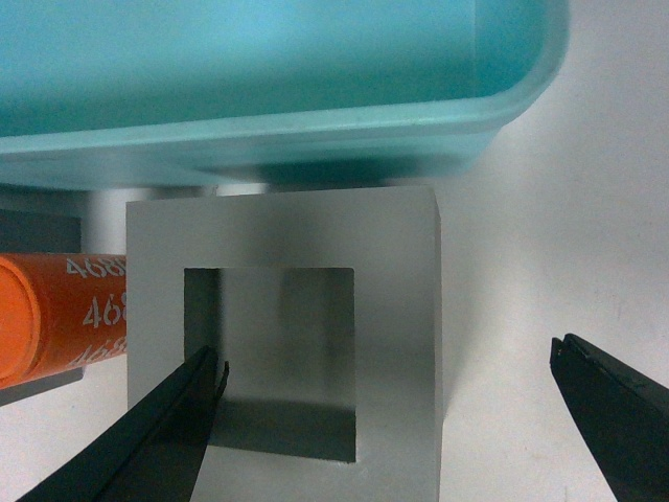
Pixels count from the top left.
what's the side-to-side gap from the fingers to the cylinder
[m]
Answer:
Left 0.102 metres.
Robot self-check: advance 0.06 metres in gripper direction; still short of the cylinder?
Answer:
No.
